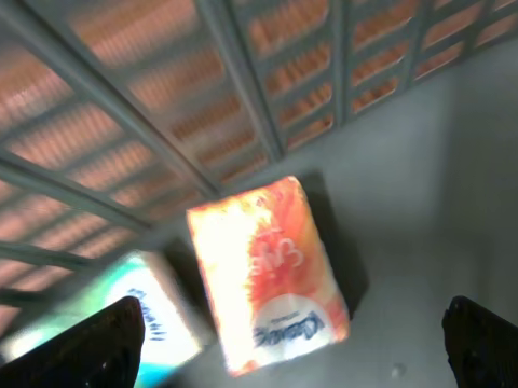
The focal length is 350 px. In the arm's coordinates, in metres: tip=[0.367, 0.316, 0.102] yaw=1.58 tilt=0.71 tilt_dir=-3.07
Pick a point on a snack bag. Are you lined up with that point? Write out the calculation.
Snack bag: pixel (274, 296)
Spot straight below the gripper: (294, 307)
Offset right in the picture ≈ -0.009 m
Offset up in the picture ≈ 0.004 m
Picture right, in the arm's axes = (cos(yaw), sin(yaw)) = (cos(1.58), sin(1.58)) = (-0.009, 1.000)
Picture up, in the arm's axes = (-sin(yaw), cos(yaw)) = (-1.000, -0.009)
Move = offset right × picture right + offset up × picture up = -0.009 × (-0.009, 1.000) + 0.004 × (-1.000, -0.009) = (-0.004, -0.009) m
New position = tip + move = (0.367, 0.316) + (-0.004, -0.009) = (0.363, 0.307) m
Length of the move = √((-0.004)² + (-0.009)²) = 0.010 m
Lined up (within 0.02 m)? 0.010 < 0.02, so yes
